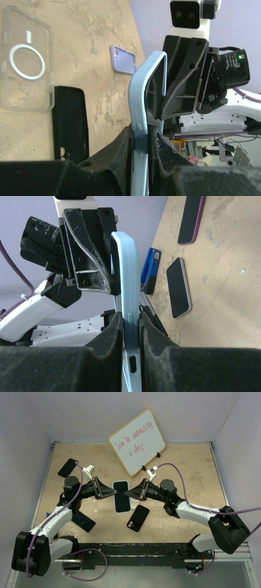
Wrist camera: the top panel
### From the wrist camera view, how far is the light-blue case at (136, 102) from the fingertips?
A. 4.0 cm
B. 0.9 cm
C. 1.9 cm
A

